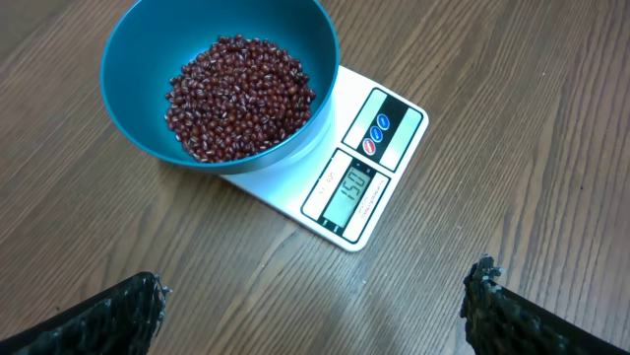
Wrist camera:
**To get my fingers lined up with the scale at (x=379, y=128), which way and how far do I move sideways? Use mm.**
58 millimetres right

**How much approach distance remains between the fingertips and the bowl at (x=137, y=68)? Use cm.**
around 19.2 centimetres

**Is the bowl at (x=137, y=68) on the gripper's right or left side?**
left

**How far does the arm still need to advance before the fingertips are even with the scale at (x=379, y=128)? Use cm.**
around 21.4 centimetres

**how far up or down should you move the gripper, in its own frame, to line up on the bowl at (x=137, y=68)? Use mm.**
40 millimetres up

